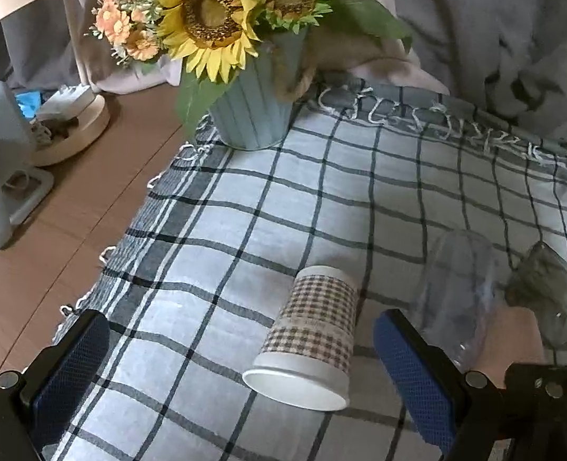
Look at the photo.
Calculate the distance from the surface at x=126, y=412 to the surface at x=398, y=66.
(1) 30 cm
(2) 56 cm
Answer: 2
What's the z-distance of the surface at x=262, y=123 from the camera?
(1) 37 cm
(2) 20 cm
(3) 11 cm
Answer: 1
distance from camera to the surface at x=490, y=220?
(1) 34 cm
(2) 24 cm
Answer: 1
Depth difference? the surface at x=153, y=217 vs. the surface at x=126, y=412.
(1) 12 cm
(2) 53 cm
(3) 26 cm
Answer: 1
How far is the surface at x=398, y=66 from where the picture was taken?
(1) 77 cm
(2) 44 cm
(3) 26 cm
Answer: 2
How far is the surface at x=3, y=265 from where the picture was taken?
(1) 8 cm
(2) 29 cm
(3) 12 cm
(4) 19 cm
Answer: 2
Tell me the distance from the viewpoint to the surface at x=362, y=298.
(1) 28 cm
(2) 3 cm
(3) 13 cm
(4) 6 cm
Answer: 1
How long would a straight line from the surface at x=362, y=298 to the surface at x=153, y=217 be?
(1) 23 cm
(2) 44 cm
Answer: 1
